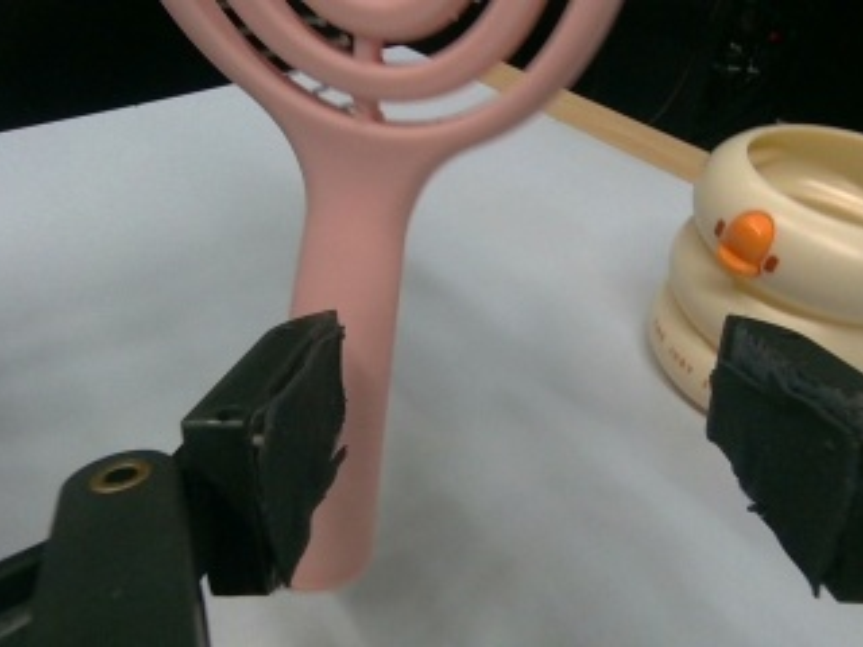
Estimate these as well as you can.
Could you tell me how far apart the pink brush at pixel (370, 155) and the small orange knob at pixel (748, 235) really are?
[1] 8.6 centimetres
[2] 13.8 centimetres
2
Looking at the small orange knob at pixel (748, 235), how wide is it?
[1] 2.8 centimetres
[2] 1.6 centimetres
[3] 4.8 centimetres
2
I want the one farther from the camera, the pink brush at pixel (370, 155) or the small orange knob at pixel (748, 235).
[1] the small orange knob
[2] the pink brush
1
